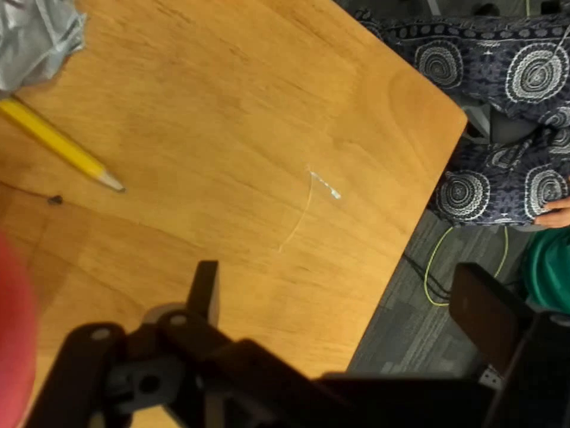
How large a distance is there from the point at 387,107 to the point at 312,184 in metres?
0.07

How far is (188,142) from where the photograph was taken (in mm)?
210

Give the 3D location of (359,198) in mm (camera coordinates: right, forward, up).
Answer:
(47, 279, 10)

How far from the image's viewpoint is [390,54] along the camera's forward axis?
25.7 centimetres

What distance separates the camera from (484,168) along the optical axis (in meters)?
0.92

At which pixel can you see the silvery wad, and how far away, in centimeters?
(22,44), 14.6 centimeters

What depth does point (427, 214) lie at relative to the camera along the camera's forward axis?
160.6 cm

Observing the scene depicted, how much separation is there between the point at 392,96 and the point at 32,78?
195 millimetres

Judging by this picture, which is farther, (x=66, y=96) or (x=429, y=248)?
(x=429, y=248)

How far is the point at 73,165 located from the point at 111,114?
28 mm

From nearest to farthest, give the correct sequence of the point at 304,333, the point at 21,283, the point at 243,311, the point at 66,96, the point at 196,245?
the point at 21,283 < the point at 66,96 < the point at 196,245 < the point at 243,311 < the point at 304,333

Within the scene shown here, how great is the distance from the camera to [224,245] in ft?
0.78

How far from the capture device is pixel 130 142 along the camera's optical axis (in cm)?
19.5

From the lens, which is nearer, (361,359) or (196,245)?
(196,245)

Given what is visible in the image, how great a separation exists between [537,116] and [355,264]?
782 millimetres

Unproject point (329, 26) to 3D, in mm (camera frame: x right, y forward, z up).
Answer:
(23, 231, 98)

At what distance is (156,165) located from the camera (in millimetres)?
204

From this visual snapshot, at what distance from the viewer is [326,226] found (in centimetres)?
27.2
